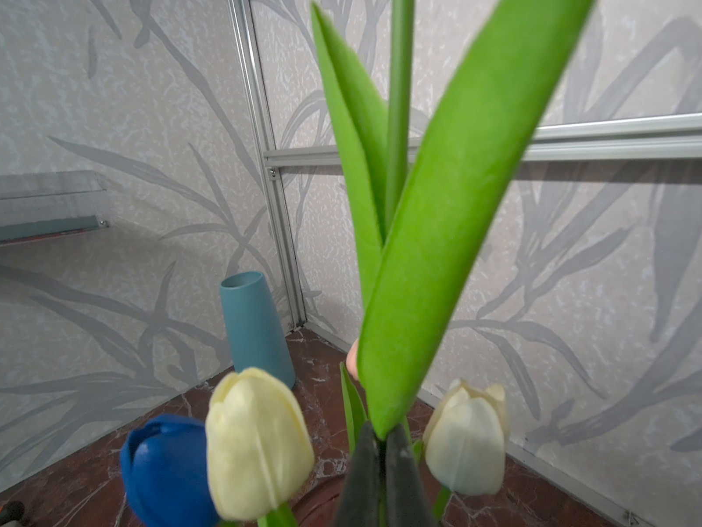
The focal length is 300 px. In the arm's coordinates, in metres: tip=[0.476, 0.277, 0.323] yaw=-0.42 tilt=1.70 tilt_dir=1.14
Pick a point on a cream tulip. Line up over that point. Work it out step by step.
Cream tulip: at (260, 442)
Spot straight below the gripper: (375, 434)
Gap right in the image ~ -0.036 m
Gap up in the image ~ -0.002 m
Image right, in the arm's axes = (cos(yaw), sin(yaw)) = (cos(-0.42), sin(-0.42)) = (0.913, -0.408)
Image up, in the arm's axes = (-sin(yaw), cos(yaw)) = (0.408, 0.913)
Move = gap right * image right + gap up * image up = -0.036 * (0.913, -0.408) + (-0.002) * (0.408, 0.913) = (-0.034, 0.013) m
Goal = tip + move = (0.476, 0.277) + (-0.034, 0.013) = (0.442, 0.290) m
Distance to move = sqrt((-0.034)**2 + 0.013**2) = 0.036 m
Lined up before the move (within 0.02 m)? 0.036 >= 0.02, so no
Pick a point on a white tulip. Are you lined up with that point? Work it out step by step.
White tulip: at (467, 442)
Spot straight below the gripper: (375, 434)
Gap right in the image ~ 0.035 m
Gap up in the image ~ 0.017 m (as if seen from straight overhead; perspective puts the point's pixel below the landing spot)
Image right, in the arm's axes = (cos(yaw), sin(yaw)) = (cos(-0.42), sin(-0.42)) = (0.913, -0.408)
Image up, in the arm's axes = (-sin(yaw), cos(yaw)) = (0.408, 0.913)
Move = gap right * image right + gap up * image up = 0.035 * (0.913, -0.408) + 0.017 * (0.408, 0.913) = (0.039, 0.001) m
Goal = tip + move = (0.476, 0.277) + (0.039, 0.001) = (0.515, 0.278) m
Distance to move = sqrt(0.039**2 + 0.001**2) = 0.039 m
Lined up (within 0.02 m)? 0.039 >= 0.02, so no
